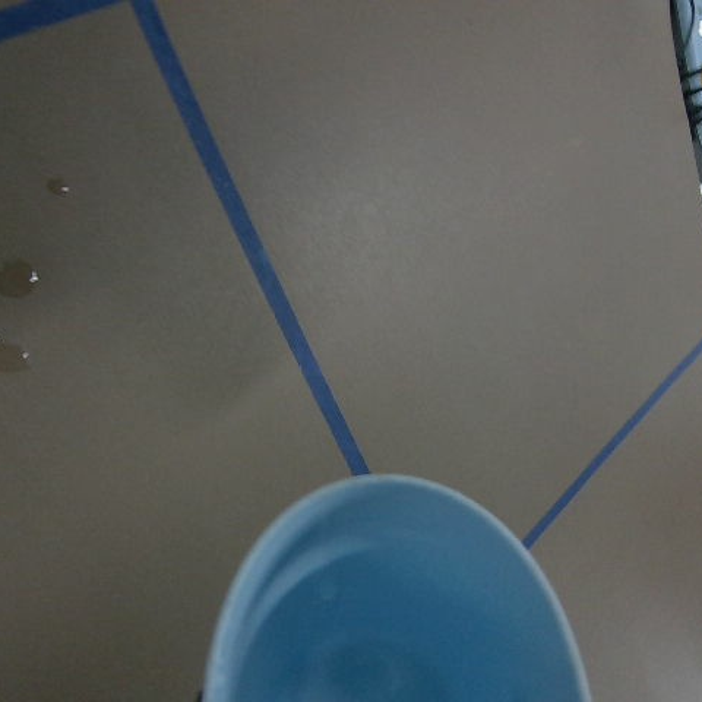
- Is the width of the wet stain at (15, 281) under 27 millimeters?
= Yes.
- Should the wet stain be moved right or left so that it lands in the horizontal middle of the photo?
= right
